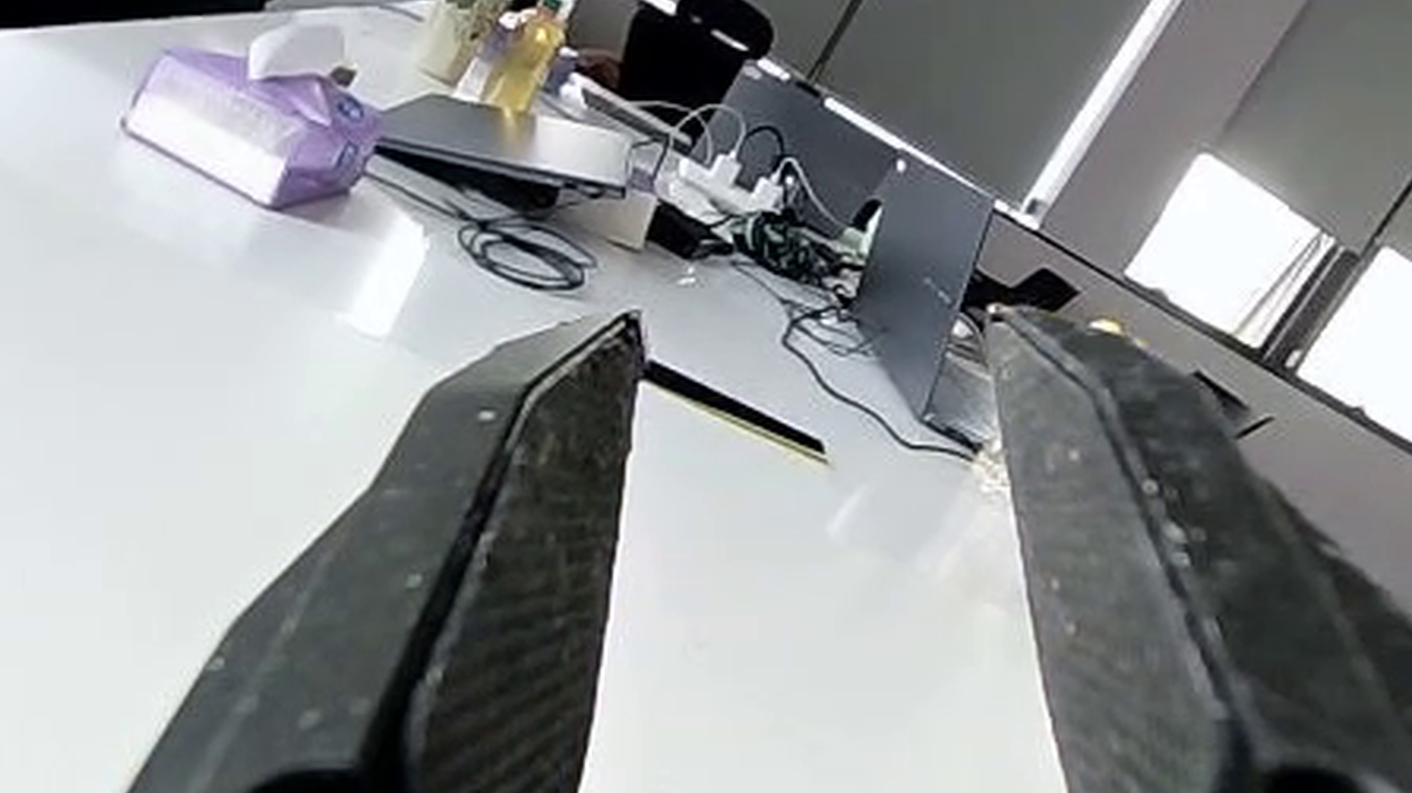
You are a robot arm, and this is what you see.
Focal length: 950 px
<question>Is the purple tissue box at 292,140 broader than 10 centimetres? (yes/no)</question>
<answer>No</answer>
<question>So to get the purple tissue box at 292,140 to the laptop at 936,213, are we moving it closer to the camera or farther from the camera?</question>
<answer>farther</answer>
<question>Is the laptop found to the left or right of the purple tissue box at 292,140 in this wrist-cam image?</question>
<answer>right</answer>
